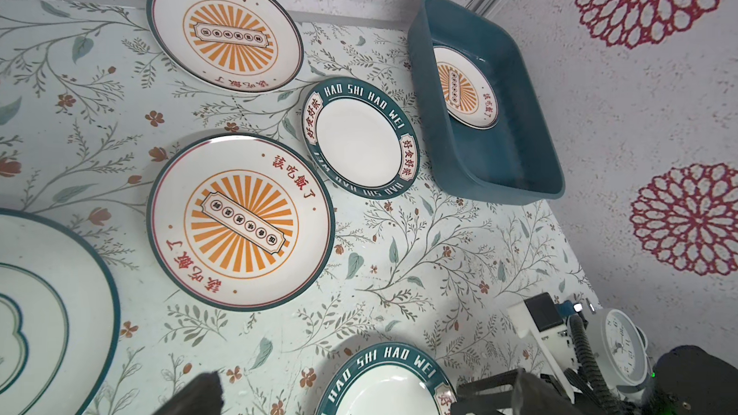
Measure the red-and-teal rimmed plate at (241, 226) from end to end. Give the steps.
Actual size ≈ 17.7 cm
Edge pixels: (240, 134), (240, 310)
Size in pixels = 310 − 134 = 176 px
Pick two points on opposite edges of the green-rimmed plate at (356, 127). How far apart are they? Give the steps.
Actual size ≈ 18.1 cm
Edge pixels: (315, 86), (406, 190)
Size in pixels = √((406 − 315)² + (190 − 86)²) = 138 px
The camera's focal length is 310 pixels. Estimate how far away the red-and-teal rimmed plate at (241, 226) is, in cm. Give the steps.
Distance = focal length × actual size / size in pixels = 310 × 17.7 / 176 = 31.2 cm
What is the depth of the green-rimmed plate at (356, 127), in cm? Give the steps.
Distance = focal length × actual size / size in pixels = 310 × 18.1 / 138 = 40.7 cm
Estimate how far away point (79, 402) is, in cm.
22.0
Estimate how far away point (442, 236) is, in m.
0.454
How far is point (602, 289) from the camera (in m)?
0.632
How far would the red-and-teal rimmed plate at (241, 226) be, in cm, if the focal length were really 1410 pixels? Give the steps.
Distance = focal length × actual size / size in pixels = 1410 × 17.7 / 176 = 141.8 cm
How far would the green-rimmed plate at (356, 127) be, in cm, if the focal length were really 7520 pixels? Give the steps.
Distance = focal length × actual size / size in pixels = 7520 × 18.1 / 138 = 986.3 cm
